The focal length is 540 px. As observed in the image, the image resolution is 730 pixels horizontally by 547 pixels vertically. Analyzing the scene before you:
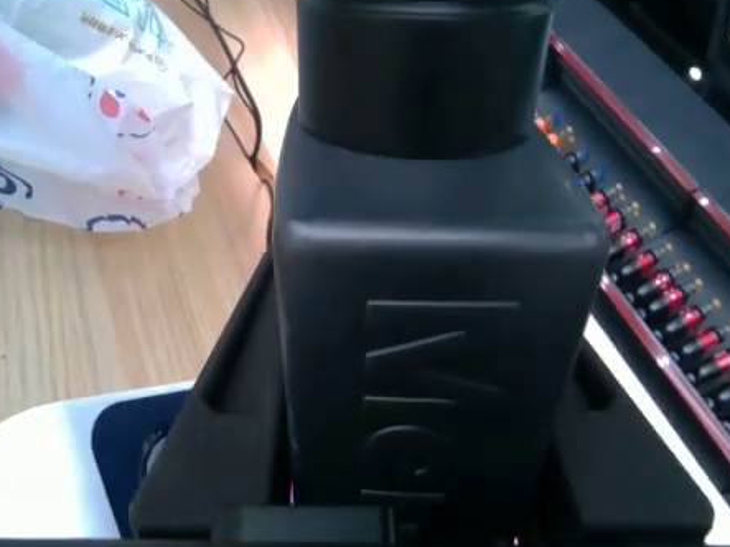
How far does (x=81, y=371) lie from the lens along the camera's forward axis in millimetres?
200

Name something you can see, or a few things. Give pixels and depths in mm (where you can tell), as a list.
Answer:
- bag [7, 107]: 151 mm
- scanner box [7, 486]

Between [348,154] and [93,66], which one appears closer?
[348,154]

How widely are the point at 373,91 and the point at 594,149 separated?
3.250 m

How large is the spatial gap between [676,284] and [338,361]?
9.305 feet

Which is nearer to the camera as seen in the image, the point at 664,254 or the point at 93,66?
the point at 93,66

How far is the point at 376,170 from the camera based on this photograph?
0.210 feet

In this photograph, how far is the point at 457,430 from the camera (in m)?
0.069

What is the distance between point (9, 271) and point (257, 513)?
0.189 meters

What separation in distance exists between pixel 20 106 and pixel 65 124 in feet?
0.064

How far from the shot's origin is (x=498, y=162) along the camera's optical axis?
67 millimetres

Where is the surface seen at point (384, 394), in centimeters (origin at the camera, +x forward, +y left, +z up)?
(6.6, -0.2, -1.5)

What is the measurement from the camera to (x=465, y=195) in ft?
0.201

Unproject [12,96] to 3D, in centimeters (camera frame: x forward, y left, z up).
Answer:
(15.3, 10.2, 5.1)

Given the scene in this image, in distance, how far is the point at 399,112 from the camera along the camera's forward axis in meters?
0.063

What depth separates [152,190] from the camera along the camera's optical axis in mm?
249

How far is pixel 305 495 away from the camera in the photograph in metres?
0.075

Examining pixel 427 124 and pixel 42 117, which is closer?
pixel 427 124
